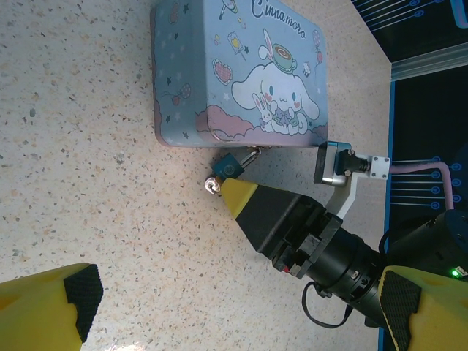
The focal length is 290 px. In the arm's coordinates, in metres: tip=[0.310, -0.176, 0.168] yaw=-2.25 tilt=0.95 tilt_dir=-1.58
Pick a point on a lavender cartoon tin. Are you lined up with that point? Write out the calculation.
Lavender cartoon tin: pixel (239, 66)
Going straight down, the gripper lands at: (75, 231)
Offset right in the picture: about 0.084 m
Offset up in the picture: about 0.123 m
Picture right, in the arm's axes = (cos(yaw), sin(yaw)) = (cos(-2.25), sin(-2.25)) = (-0.628, -0.778)
Picture up, in the arm's axes = (-sin(yaw), cos(yaw)) = (0.778, -0.628)
Move = offset right * picture right + offset up * picture up = 0.084 * (-0.628, -0.778) + 0.123 * (0.778, -0.628) = (0.043, -0.143) m
Target = tip + move = (0.310, -0.176) + (0.043, -0.143) = (0.353, -0.319) m
Distance to move = sqrt(0.043^2 + (-0.143)^2) = 0.149 m
Lined up (within 0.02 m)? 0.149 >= 0.02, so no
